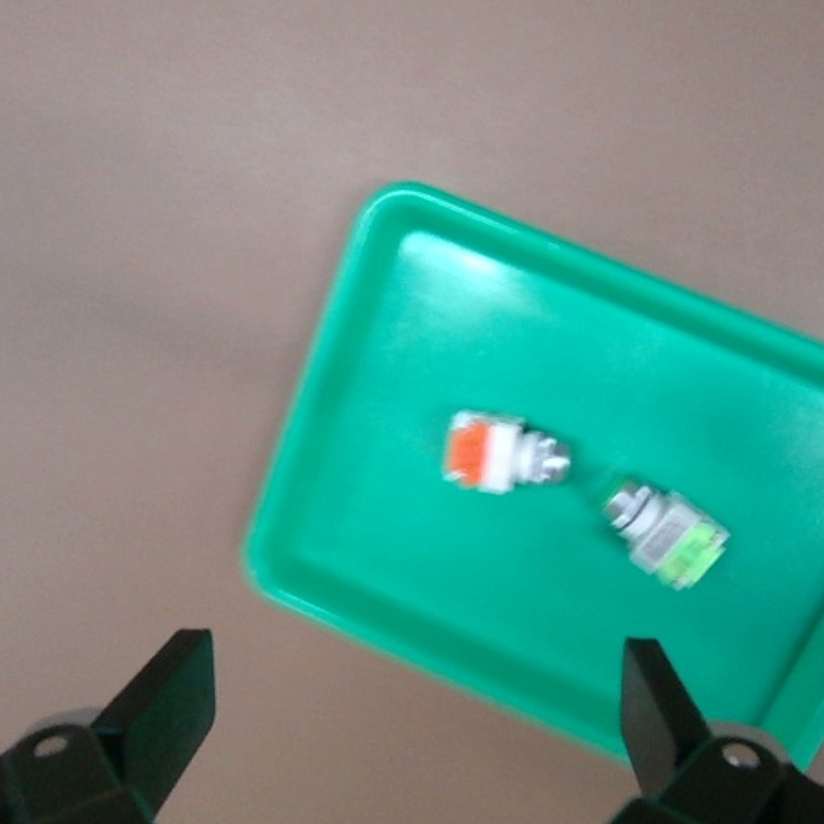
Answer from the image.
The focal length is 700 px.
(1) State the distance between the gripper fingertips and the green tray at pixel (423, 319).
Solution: 0.256 meters
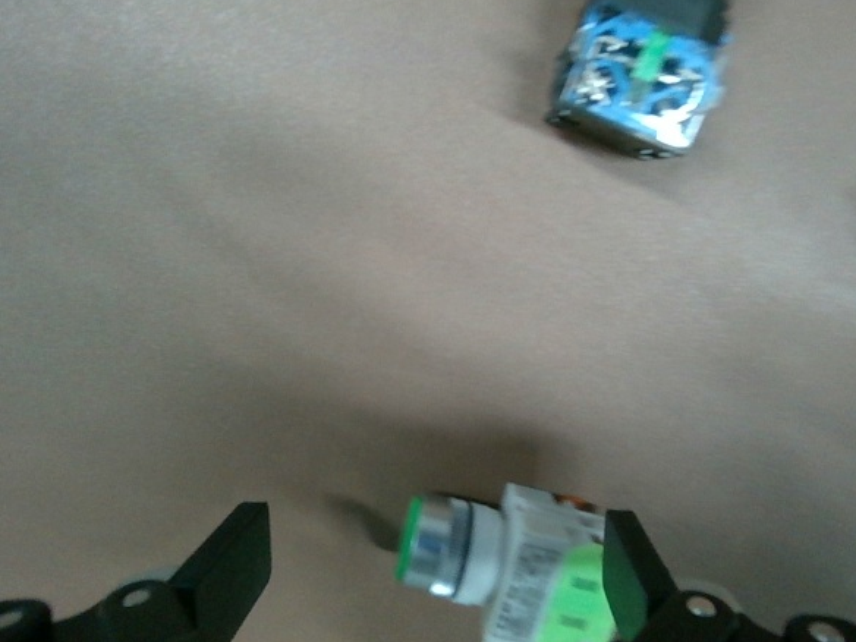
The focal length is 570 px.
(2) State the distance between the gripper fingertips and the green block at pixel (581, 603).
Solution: 0.043 meters
